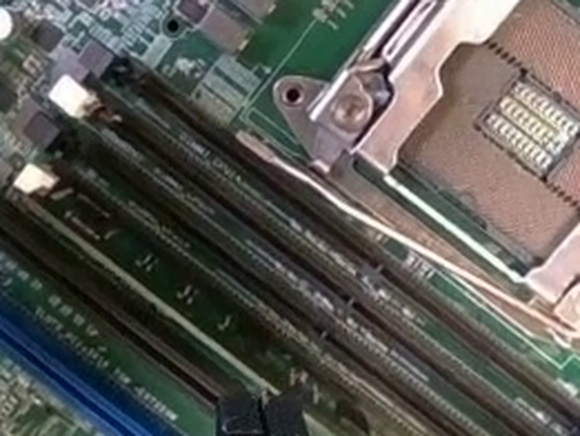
i need the depth for the surface at (34, 412)
(A) 110 millimeters
(B) 222 millimeters
(C) 156 millimeters
-> B
Tell me the distance between the camera and the surface at (278, 421).
(A) 146 millimeters
(B) 42 millimeters
(C) 79 millimeters
(D) 272 millimeters
-> A
Depth reading at the empty CPU socket at (541, 123)?
(A) 205 millimeters
(B) 104 millimeters
(C) 404 millimeters
-> A
Along the viewing direction, how far away is the surface at (203, 377)?
(A) 209 millimeters
(B) 395 millimeters
-> A
